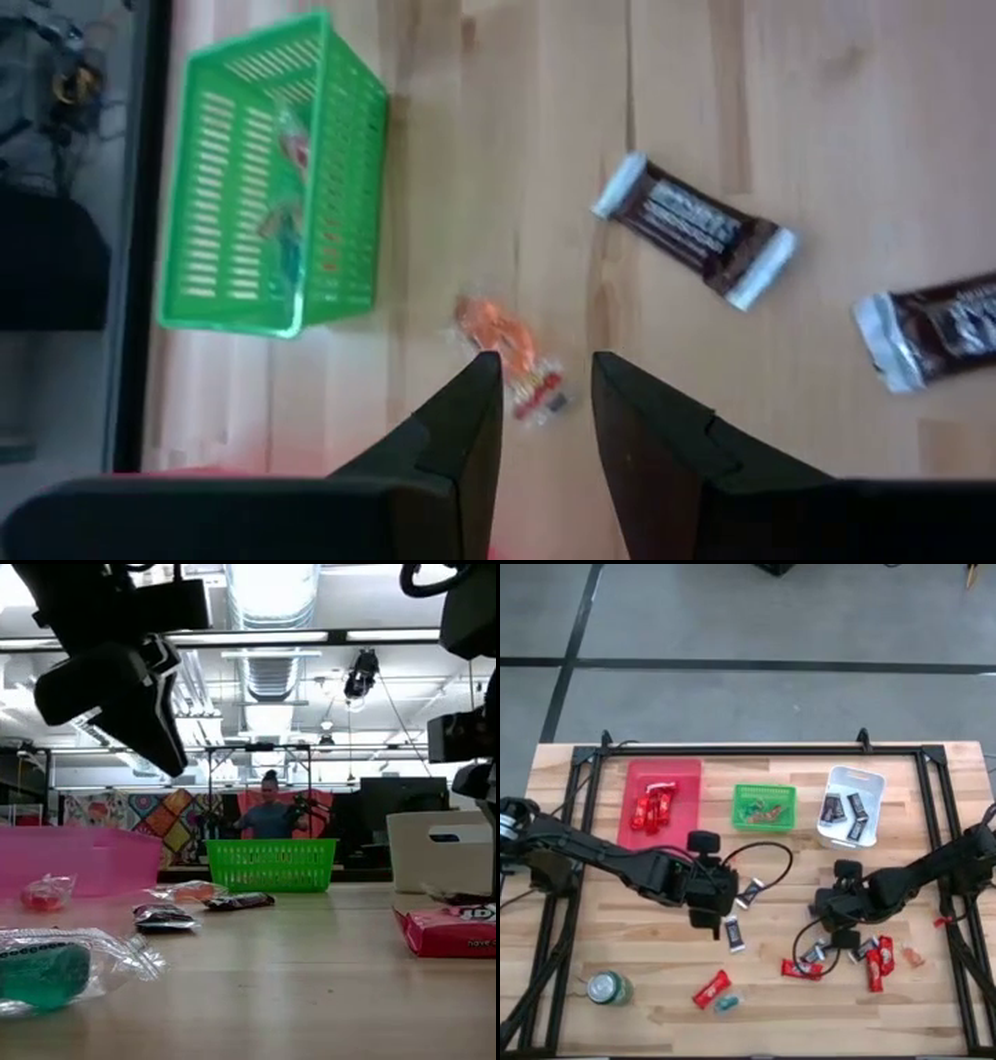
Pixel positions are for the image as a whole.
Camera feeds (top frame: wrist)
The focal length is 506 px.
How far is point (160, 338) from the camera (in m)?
0.364
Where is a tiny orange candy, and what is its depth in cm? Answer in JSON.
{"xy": [513, 346], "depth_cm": 22.8}
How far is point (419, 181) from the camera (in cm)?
26.4
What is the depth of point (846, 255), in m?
0.172
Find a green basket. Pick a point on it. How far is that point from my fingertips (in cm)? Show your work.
Where the fingertips would meet: pixel (549, 373), depth ≈ 11.0 cm
Green basket: pixel (251, 173), depth ≈ 30.3 cm
Forward = object depth - fingertip depth = 30.3 - 11.0 = 19.3 cm
Right of the fingertips ≈ -16.2 cm
Down from the fingertips ≈ -8.6 cm
Distance = sqrt(forward^2 + right^2 + down^2) = sqrt(19.3^2 + (-16.2)^2 + (-8.6)^2) = 26.6 cm
